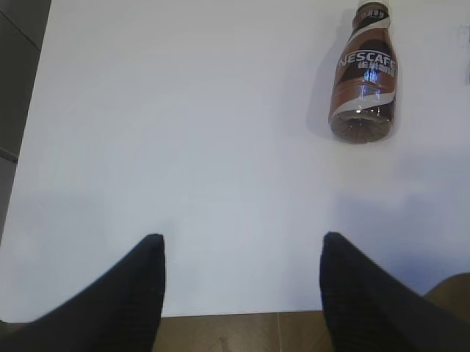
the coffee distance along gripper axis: 23.8 centimeters
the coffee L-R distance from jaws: 11.3 centimeters right
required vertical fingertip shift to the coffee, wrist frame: 3.1 centimeters up
